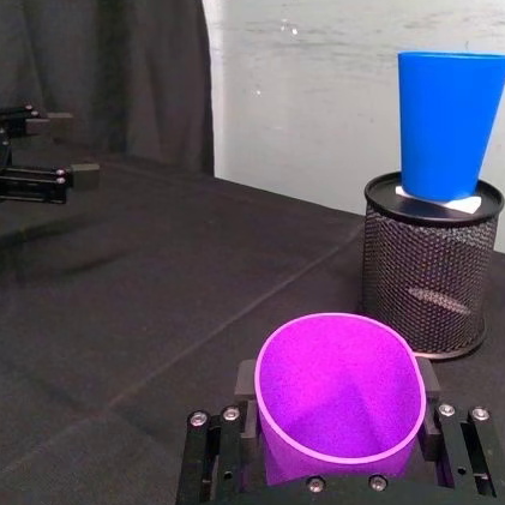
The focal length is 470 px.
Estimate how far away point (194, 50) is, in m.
0.897
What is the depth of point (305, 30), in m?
0.822
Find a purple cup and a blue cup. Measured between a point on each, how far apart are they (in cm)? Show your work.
Purple cup: pixel (338, 382), depth ≈ 16.7 cm
Blue cup: pixel (450, 91), depth ≈ 24.7 cm
Offset in the image plane ≈ 14.1 cm
Depth offset = 24.7 − 16.7 = 8.0 cm
Distance = √(offset in the image plane² + depth offset²) = √(14.1² + 8.0²) = 16.2 cm
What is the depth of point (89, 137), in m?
0.844
